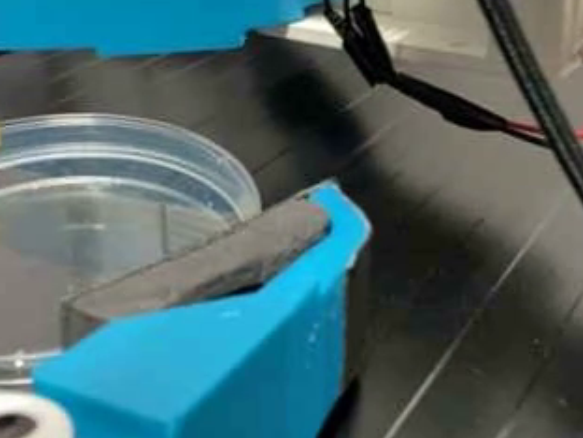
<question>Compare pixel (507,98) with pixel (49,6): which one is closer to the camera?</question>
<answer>pixel (49,6)</answer>
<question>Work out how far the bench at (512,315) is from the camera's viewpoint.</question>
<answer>19.7cm</answer>
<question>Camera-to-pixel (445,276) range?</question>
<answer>20.7cm</answer>
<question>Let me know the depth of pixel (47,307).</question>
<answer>17.6cm</answer>
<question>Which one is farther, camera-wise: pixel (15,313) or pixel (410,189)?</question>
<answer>pixel (410,189)</answer>
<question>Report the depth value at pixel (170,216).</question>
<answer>20.3cm</answer>
